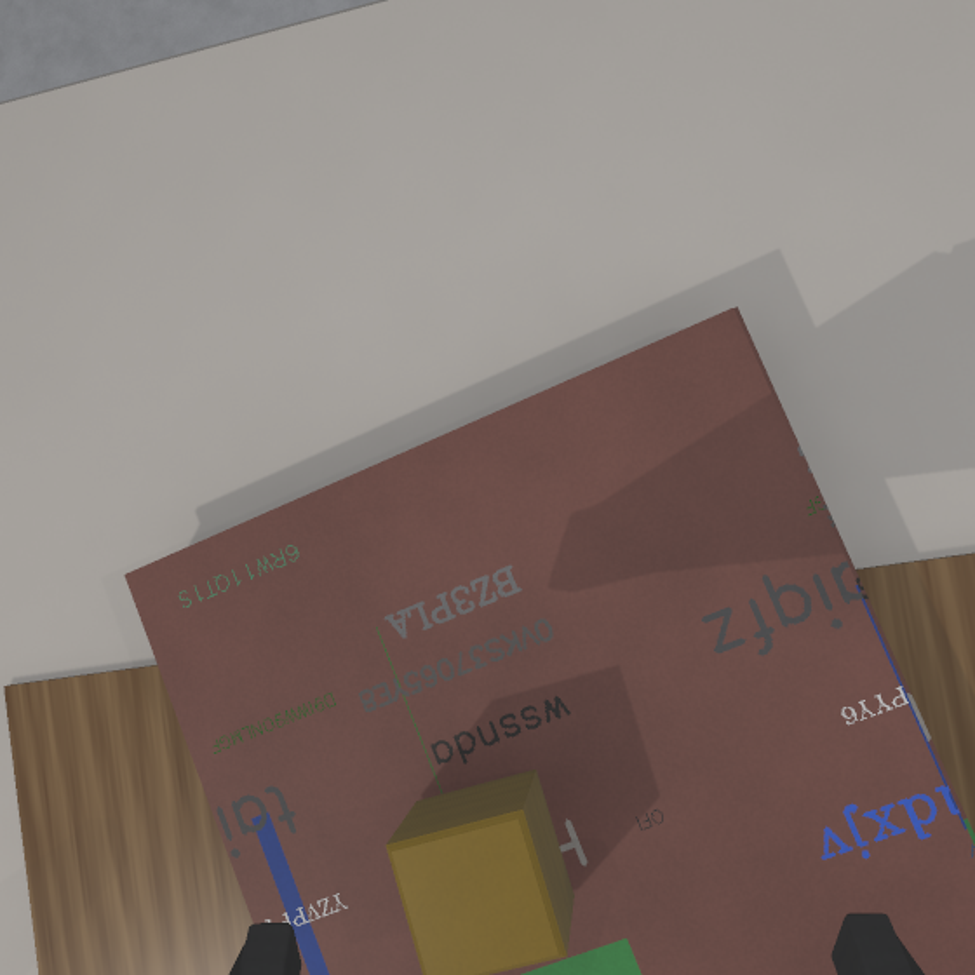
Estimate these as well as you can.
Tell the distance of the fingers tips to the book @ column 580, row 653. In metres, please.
0.060 metres
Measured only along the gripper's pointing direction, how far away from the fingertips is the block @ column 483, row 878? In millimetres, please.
22 millimetres
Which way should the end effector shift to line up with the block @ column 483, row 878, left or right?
left
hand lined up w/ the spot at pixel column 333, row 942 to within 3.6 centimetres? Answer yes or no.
no
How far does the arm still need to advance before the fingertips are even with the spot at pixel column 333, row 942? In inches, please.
1.3 inches
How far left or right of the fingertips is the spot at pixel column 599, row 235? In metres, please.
0.015 metres right
